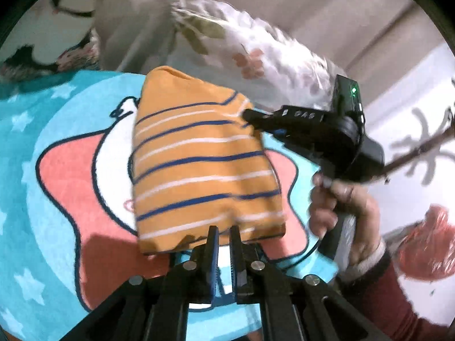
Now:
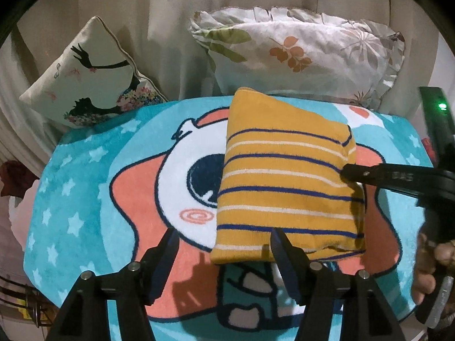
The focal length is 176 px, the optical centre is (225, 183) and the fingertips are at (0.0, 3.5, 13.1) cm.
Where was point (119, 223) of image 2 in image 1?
[53, 214]
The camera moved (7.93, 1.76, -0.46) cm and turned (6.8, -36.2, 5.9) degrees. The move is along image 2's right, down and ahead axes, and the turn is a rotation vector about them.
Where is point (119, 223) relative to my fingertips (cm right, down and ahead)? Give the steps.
Match in image 1: (53, 214)
Lens distortion: too large to triangulate
Depth ≈ 24.5 cm
Right of the camera ≈ -17.2 cm
Down from the camera ≈ 6.4 cm
Offset = (right, down, depth) - fingertips = (-17.2, 6.4, 24.5) - (0.0, 3.5, 13.1) = (-17.2, 2.9, 11.4) cm
Between the fingers? no
